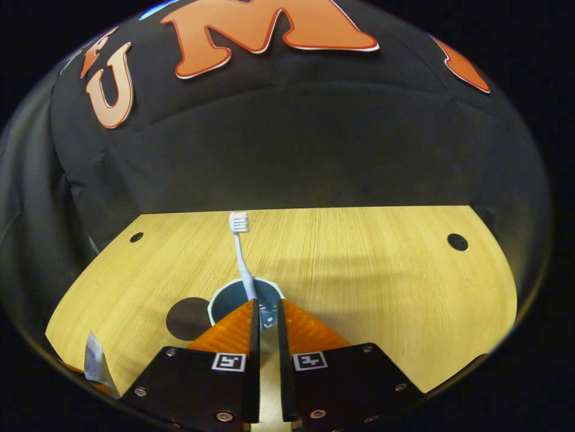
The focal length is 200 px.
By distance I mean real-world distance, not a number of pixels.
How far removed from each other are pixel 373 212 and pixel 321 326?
0.331 m

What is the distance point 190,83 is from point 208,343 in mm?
440

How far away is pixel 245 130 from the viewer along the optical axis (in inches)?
12.74

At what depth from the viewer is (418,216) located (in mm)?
337

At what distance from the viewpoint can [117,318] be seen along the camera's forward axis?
20.6 cm

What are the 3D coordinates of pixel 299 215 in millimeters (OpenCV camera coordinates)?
(26, -1, 407)

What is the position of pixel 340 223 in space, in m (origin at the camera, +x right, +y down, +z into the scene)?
(0.104, 0.016, 0.365)

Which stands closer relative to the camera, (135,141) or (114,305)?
(114,305)

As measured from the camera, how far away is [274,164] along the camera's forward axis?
1.199ft

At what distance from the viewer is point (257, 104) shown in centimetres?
28.2

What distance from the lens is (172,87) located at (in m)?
0.259

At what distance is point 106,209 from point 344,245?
2.757ft

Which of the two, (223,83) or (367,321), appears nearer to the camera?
(367,321)

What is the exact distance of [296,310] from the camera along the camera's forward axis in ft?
0.405

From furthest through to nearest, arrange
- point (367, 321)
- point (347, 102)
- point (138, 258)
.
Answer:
1. point (138, 258)
2. point (347, 102)
3. point (367, 321)

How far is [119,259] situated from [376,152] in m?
0.673

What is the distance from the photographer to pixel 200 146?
36.0 cm

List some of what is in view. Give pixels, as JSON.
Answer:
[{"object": "cup", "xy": [227, 303]}]
